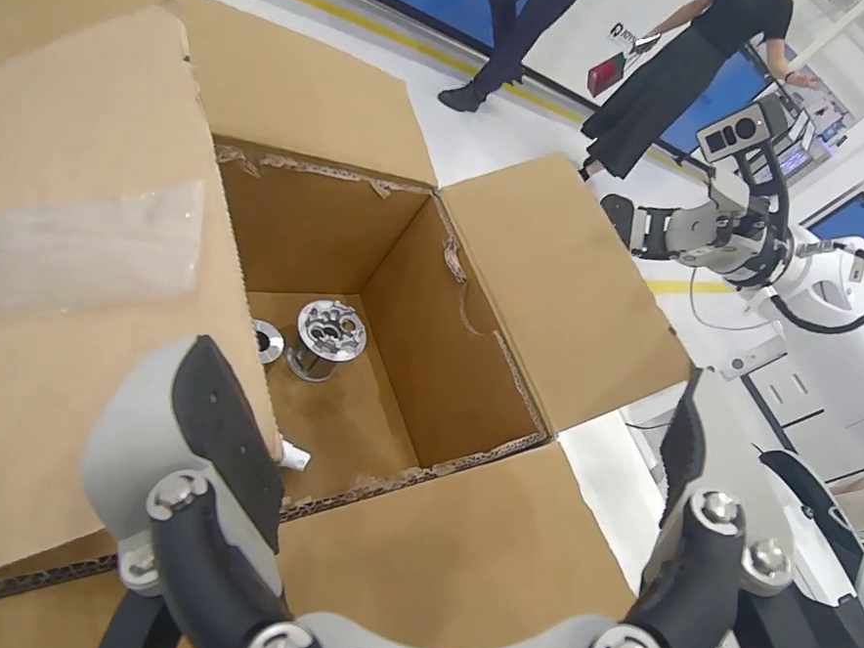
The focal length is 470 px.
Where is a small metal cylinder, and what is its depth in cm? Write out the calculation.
Pixel: (328, 328)
Opposite edges: (302, 310), (339, 362)
Apparent span = sqrt((339 - 302)^2 + (362 - 310)^2) = 64 px
Real span ≈ 5.2 cm
Depth = focal length * real span / apparent span = 470 * 5.2 / 64 = 38.2 cm
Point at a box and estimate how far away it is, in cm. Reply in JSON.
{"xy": [441, 522], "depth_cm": 23.4}
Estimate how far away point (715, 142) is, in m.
0.410
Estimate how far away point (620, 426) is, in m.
0.664
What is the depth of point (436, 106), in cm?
226.7
